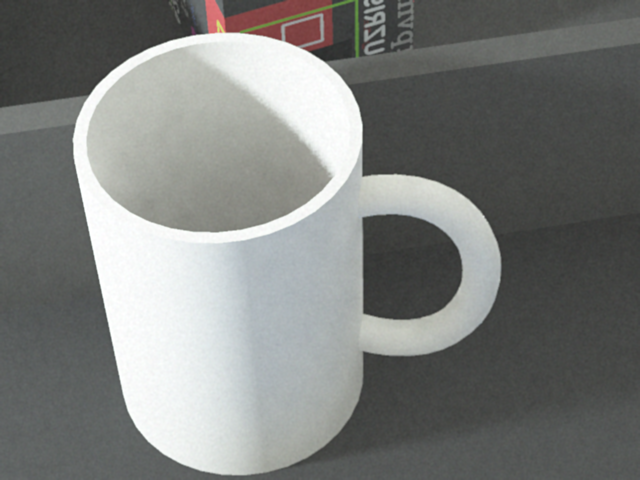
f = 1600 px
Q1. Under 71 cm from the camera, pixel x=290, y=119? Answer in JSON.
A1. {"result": true}

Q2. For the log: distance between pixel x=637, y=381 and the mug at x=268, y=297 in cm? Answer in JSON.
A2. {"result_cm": 13.2}

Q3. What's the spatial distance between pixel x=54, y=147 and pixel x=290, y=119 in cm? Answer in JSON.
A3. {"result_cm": 6.6}

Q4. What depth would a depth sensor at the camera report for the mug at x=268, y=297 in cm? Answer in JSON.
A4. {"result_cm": 38.8}

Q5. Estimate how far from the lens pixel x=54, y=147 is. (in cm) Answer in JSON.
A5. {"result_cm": 43.7}

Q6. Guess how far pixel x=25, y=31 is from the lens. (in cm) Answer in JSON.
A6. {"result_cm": 56.2}

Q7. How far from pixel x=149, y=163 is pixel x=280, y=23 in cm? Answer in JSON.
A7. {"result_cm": 8.6}

